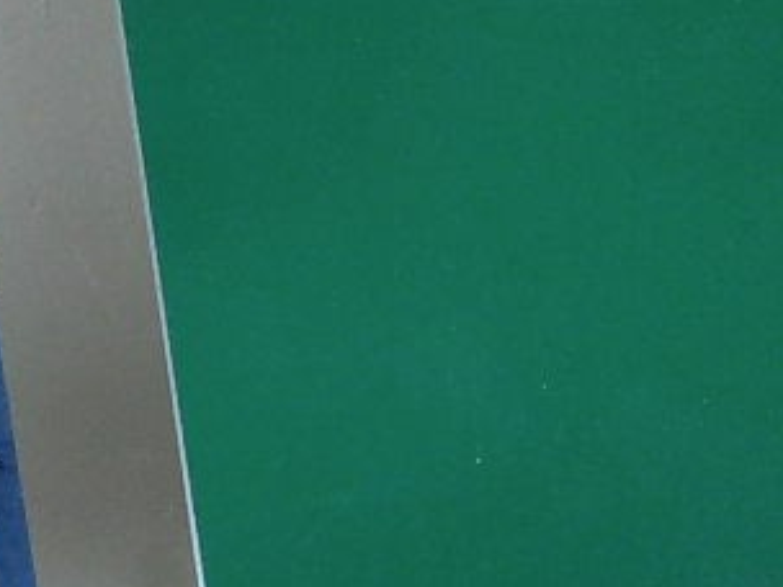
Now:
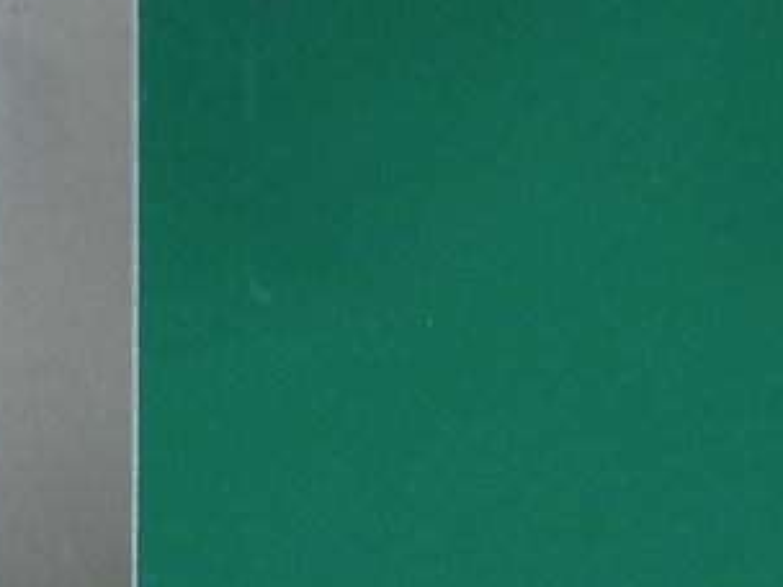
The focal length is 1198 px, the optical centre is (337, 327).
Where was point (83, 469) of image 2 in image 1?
[92, 194]
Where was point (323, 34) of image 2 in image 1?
out of view
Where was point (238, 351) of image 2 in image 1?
out of view
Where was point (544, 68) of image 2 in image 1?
out of view
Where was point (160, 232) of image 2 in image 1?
out of view
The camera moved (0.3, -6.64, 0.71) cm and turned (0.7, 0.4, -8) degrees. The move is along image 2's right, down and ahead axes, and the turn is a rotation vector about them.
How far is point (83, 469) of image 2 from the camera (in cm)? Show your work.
In image 1: (92, 194)
Lens distortion: small
Corrected for the turn = (92, 194) rotated by (-0.7, -0.4, 8) degrees = (104, 175)
Disparity in y = 175 - 469 = -294 px
Pixels from centre = 175 - 327 = -152 px
Depth = (focal length * move down - pixels from centre * move ahead) / disparity = (1198 * (-6.64) - (-152) * 0.71) / (-294) = (-7954.72 - (-107.92)) / (-294) = -7846.8 / (-294) = 26.7 cm
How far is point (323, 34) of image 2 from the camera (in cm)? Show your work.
In image 1: out of view, so can't triangulate
Estimated depth ≈ 18.6 cm
